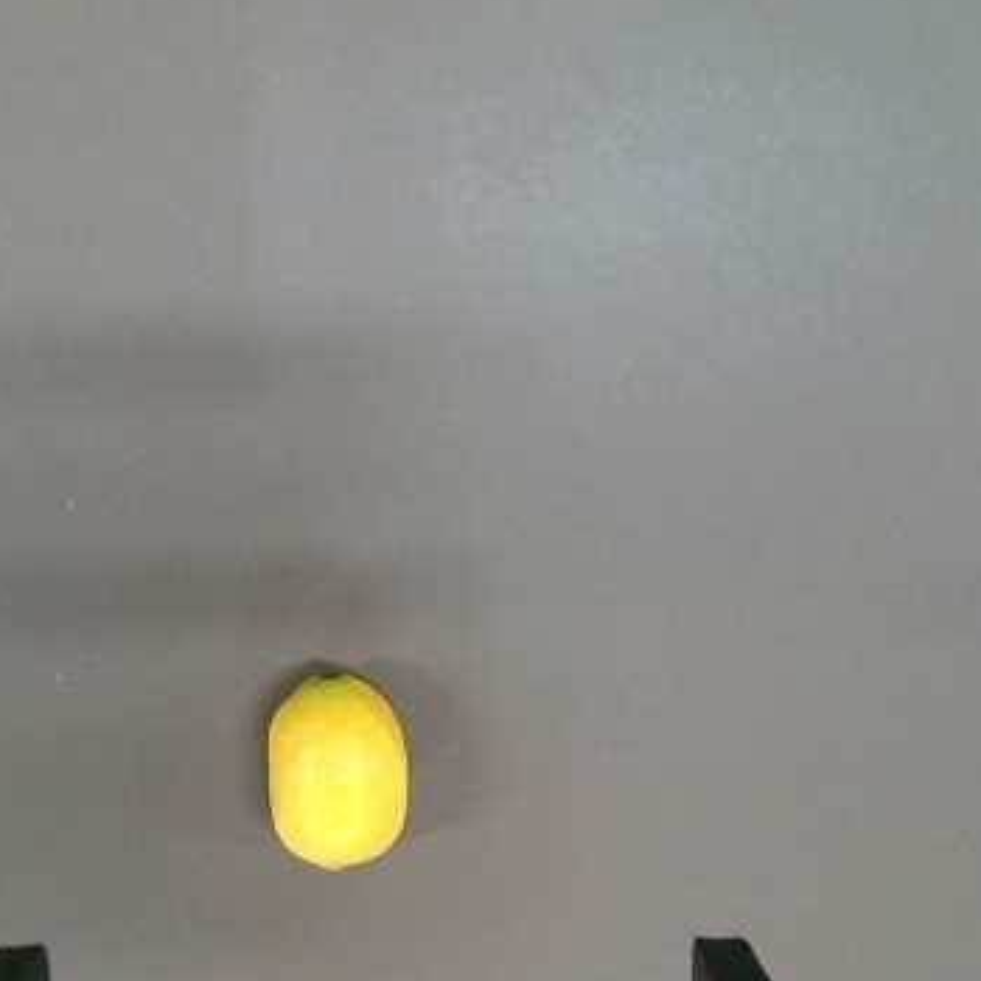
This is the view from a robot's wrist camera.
Roughly how long would you say the lemon located at (x=340, y=772) is?
8.5cm
Does the lemon located at (x=340, y=772) fit in 4cm of space side to side? Return a boolean.
false
Give me the range from the camera to the lemon located at (x=340, y=772).
45.3cm
